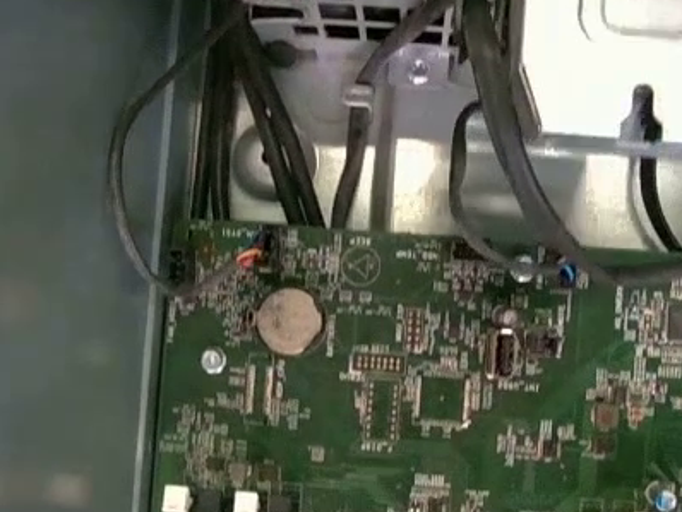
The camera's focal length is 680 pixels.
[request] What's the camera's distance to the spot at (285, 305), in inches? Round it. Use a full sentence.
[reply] The camera is separated from the spot at (285, 305) by 8 in.
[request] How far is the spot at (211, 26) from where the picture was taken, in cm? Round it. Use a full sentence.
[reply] Looking through the camera, the spot at (211, 26) is about 23 cm away.
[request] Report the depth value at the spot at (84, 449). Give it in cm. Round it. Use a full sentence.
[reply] The spot at (84, 449) sits 17 cm from the camera.
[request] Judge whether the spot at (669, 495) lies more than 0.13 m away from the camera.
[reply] Yes
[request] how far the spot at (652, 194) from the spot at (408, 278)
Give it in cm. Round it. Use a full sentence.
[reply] Measured point to point, the spot at (652, 194) and the spot at (408, 278) are 8 cm apart.
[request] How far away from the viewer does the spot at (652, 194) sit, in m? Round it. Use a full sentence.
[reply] The camera is separated from the spot at (652, 194) by 0.21 m.
